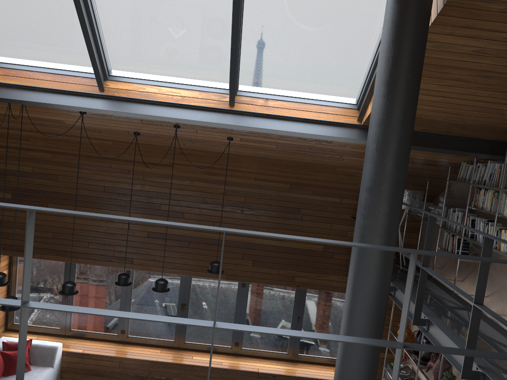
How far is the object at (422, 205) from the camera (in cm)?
629.0
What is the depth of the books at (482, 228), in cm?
459.3
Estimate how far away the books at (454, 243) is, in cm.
513.9
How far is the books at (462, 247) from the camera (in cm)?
495.5
